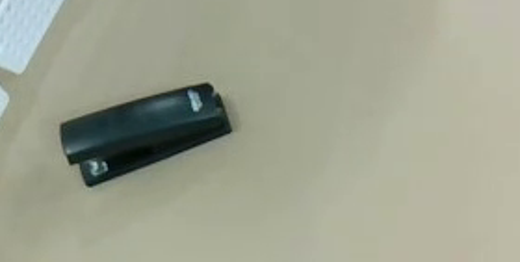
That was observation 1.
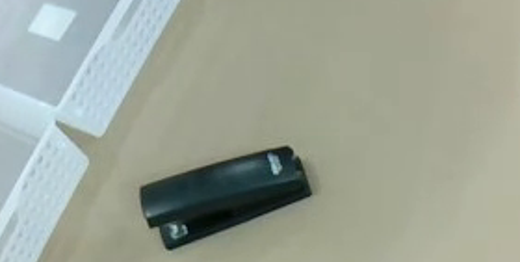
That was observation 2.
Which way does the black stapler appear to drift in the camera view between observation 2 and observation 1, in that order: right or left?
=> left
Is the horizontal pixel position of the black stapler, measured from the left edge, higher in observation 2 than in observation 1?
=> yes
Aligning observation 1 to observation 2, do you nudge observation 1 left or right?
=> right
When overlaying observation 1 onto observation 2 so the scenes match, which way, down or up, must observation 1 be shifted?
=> down
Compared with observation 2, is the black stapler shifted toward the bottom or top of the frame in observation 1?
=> top
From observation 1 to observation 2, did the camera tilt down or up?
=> up
